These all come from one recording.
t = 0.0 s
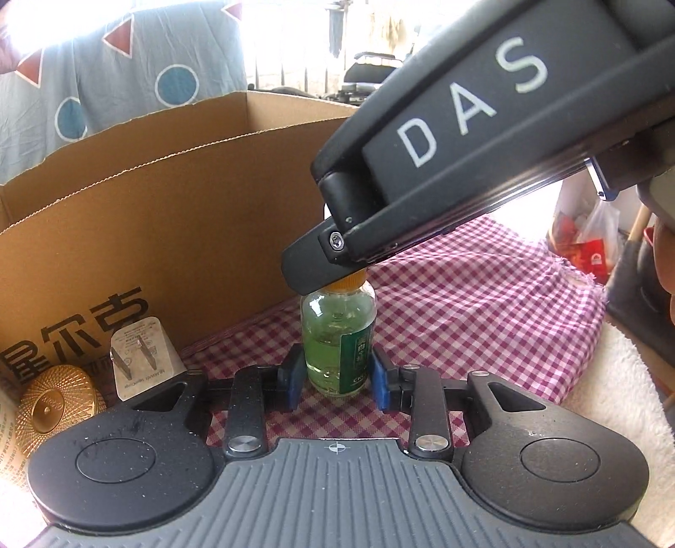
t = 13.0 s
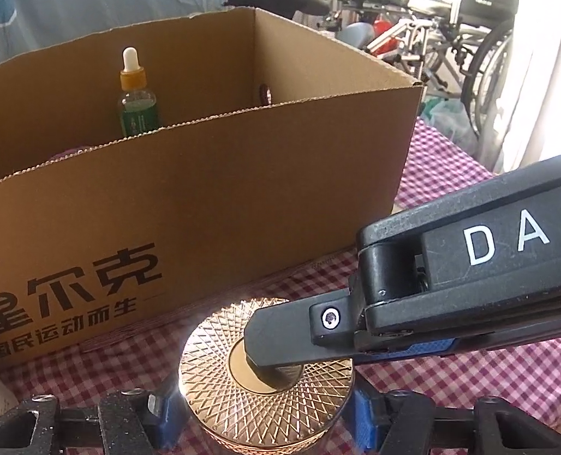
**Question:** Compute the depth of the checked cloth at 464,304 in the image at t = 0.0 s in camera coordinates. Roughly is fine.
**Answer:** 0.21 m

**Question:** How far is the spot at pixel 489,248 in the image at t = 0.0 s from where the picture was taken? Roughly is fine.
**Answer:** 0.26 m

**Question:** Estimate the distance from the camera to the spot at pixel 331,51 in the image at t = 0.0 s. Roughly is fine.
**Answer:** 1.43 m

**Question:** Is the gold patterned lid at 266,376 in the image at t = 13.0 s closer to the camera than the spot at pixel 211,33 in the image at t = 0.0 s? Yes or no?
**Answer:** Yes

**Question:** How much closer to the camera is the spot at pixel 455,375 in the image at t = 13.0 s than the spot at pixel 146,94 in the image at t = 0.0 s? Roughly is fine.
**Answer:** 0.82 m

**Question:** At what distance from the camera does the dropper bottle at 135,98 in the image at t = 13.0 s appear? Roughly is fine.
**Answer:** 0.29 m

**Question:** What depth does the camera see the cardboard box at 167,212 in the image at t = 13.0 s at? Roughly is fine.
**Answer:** 0.17 m

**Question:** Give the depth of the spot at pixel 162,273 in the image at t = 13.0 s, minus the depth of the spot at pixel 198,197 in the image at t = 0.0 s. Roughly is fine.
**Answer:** 0.06 m

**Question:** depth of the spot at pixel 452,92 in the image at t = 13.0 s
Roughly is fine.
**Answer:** 1.23 m

